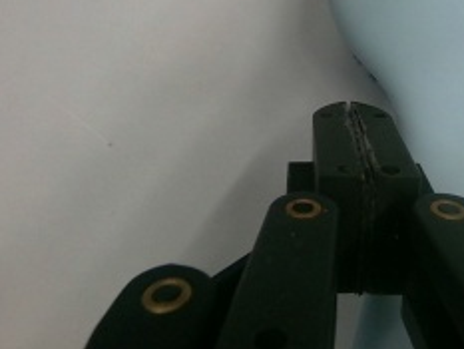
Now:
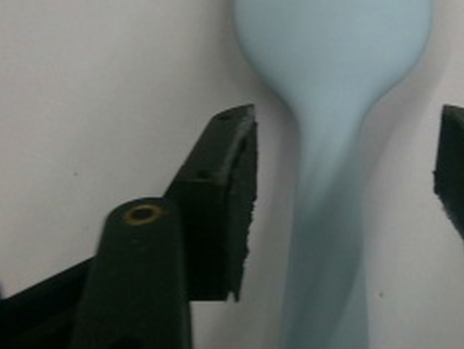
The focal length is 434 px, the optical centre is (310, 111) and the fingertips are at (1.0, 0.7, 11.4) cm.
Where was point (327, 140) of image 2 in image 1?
[444, 155]
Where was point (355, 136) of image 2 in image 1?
out of view
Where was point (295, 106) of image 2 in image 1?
[403, 108]
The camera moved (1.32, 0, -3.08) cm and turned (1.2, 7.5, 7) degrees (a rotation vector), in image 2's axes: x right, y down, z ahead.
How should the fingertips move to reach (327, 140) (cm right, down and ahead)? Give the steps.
In image 1: (444, 155)
Lens distortion: small
With the camera's turn undone = (444, 155) rotated by (-1.2, -7.5, -7) degrees = (389, 150)
Disparity in x = 389 - 327 = 62 px
Pixels from centre = 389 - 310 = 79 px
Depth = (focal length * move right - pixels from centre * move ahead) / disparity = (434 * 1.32 - 79 * (-3.08)) / 62 = (572.88 - (-243.32)) / 62 = 816.2 / 62 = 13.2 cm
Right of the camera = (x - centre x) * depth / focal length = (327 - 310) * 13.2 / 434 = 0.5 cm
Down from the camera = (y - centre y) * depth / focal length = (140 - 111) * 13.2 / 434 = 0.9 cm
From the fingertips = (right, down, depth) - fingertips = (0.5, 0.9, 13.2) - (1.0, 0.7, 11.4) = (-0.5, 0.2, 1.8) cm
Between the fingers? no
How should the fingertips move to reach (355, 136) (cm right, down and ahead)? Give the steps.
In image 1: out of view, so can't triangulate
Depth ~ 12.9 cm
Right of the camera = (x - centre x) * depth / focal length = (355 - 310) * 12.9 / 434 = 1.3 cm
Down from the camera = (y - centre y) * depth / focal length = (136 - 111) * 12.9 / 434 = 0.7 cm
From the fingertips = (right, down, depth) - fingertips = (1.3, 0.7, 12.9) - (1.0, 0.7, 11.4) = (0.3, 0.0, 1.5) cm
Between the fingers? maybe
